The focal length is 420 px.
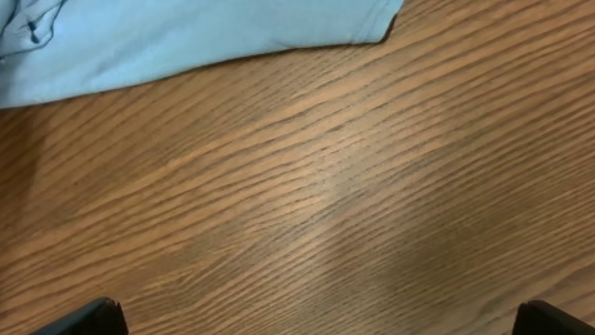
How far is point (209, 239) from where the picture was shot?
0.279 meters

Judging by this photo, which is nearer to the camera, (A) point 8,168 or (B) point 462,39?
(B) point 462,39

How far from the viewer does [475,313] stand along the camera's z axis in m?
0.242

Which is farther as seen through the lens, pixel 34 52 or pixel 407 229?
pixel 34 52

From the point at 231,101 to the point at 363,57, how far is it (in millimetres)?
91

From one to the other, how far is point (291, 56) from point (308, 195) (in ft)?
0.297

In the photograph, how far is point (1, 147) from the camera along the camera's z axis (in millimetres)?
314

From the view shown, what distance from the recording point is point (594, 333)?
7.1 cm

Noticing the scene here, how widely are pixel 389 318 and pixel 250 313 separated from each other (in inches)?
3.49

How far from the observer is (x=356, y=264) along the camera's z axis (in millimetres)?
258

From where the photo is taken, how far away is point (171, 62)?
0.945 feet

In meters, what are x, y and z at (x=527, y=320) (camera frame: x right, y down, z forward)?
(0.050, 0.033, 0.087)

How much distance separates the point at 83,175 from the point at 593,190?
1.076 feet

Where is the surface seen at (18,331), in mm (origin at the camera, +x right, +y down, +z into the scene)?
(-199, 117, 306)

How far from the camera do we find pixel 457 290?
245 mm

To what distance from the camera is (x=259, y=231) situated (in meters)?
0.272

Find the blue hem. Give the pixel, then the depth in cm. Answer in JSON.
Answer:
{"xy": [206, 1], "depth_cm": 28.4}
